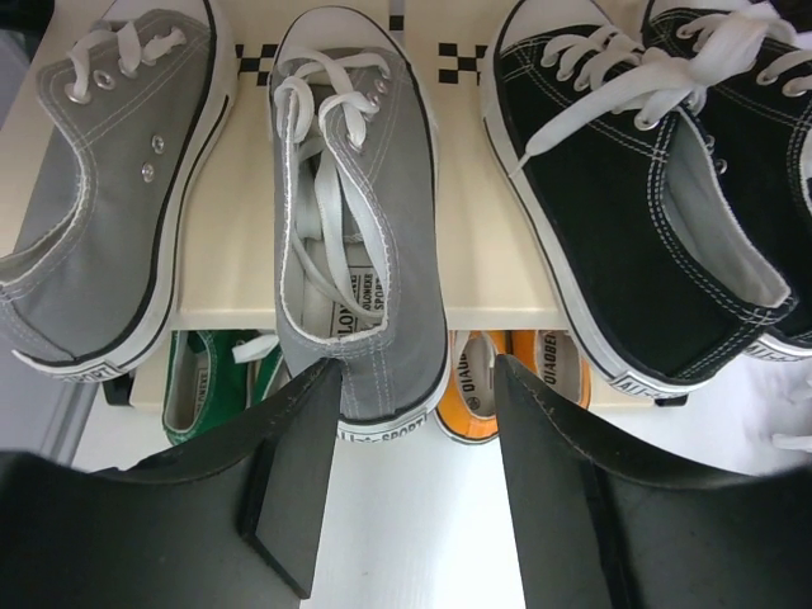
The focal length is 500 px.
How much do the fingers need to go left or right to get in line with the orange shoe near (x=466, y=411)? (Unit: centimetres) 3.7 cm right
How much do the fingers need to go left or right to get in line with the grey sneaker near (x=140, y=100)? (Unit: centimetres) 12.8 cm left
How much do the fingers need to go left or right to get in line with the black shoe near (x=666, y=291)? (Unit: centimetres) 9.4 cm right
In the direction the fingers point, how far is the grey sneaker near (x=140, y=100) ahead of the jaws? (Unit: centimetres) 13.5 cm
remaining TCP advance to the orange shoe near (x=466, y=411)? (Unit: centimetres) 9.2 cm
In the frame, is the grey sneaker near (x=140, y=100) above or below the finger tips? above
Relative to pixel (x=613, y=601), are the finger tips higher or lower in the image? higher
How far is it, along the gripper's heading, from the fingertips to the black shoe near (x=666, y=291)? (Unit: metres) 0.043 m
